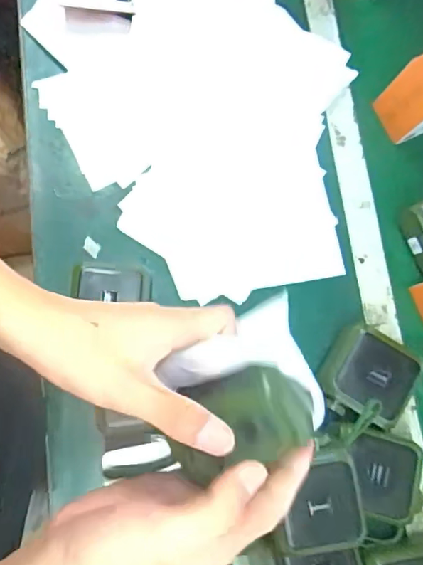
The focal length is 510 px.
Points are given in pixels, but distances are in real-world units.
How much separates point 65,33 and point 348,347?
0.546m

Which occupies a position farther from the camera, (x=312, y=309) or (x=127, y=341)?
(x=312, y=309)

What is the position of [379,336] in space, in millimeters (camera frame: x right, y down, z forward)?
(178, 57, 608)

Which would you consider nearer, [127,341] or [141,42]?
[127,341]

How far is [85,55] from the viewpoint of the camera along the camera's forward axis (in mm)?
656

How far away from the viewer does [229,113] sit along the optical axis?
674mm

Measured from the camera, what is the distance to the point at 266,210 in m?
0.678

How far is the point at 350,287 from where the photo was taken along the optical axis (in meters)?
0.661

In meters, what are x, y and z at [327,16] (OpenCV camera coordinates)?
(0.153, -0.371, 0.719)

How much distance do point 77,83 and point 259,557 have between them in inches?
23.36

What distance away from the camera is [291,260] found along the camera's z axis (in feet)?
2.199

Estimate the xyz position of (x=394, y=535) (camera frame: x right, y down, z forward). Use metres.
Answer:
(0.185, 0.263, 0.593)

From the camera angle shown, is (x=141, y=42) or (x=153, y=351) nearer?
(x=153, y=351)

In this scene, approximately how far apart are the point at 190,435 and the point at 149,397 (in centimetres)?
2.9

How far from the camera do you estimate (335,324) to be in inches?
25.28

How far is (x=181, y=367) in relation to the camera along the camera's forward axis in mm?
338

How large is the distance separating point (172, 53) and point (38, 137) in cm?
20.4

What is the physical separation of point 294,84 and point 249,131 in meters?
0.084

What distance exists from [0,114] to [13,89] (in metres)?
0.062

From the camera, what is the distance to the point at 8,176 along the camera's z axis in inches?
41.41

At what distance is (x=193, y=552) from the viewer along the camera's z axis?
0.880 ft
